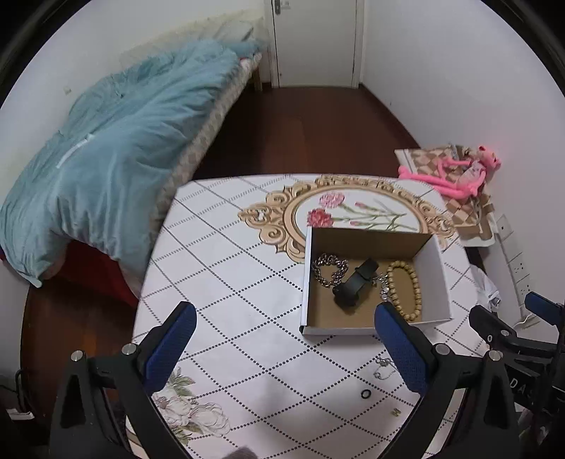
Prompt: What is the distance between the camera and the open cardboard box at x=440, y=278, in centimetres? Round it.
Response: 22 centimetres

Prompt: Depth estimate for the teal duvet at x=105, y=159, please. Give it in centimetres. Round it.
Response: 27 centimetres

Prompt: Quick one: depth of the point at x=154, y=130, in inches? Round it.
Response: 14 inches

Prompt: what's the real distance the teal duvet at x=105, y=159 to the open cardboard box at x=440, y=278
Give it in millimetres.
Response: 555 millimetres

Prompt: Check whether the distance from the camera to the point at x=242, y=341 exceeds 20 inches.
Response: no

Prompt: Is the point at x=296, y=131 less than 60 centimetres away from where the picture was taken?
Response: no

